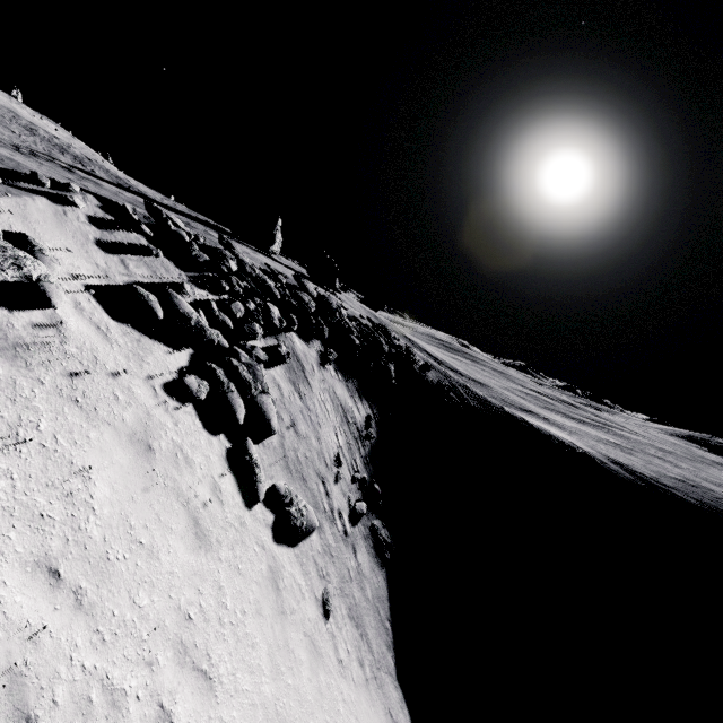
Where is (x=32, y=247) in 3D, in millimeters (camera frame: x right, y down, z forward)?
(-6704, -2311, 7359)

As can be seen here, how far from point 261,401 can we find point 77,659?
25.9 ft

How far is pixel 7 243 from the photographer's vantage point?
6.84 metres

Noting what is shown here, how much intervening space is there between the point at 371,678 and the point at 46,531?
1160cm

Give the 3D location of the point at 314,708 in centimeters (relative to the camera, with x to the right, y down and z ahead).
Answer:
(-117, 866, 902)

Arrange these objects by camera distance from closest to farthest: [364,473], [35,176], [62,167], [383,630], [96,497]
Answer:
[96,497], [35,176], [383,630], [364,473], [62,167]

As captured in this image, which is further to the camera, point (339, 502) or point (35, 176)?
point (339, 502)

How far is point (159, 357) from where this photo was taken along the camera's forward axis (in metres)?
9.50

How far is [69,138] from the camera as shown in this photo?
253 feet

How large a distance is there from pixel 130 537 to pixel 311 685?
6.55 m

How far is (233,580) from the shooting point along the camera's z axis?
8.38 m

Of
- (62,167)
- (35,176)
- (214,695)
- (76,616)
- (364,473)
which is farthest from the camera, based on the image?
(62,167)

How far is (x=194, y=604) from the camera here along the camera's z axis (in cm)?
711

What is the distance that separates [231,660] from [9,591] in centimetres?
458

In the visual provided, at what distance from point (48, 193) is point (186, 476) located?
28.1 ft

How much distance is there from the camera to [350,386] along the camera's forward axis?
22125 millimetres

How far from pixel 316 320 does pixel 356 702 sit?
673 inches

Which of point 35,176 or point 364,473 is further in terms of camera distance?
point 364,473

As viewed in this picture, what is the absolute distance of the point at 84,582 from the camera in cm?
543

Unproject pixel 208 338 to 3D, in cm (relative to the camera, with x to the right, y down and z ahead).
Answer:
(-477, -72, 1127)

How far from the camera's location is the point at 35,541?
5.09m

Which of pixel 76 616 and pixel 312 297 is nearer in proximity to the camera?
pixel 76 616

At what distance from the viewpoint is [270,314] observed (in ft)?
54.8
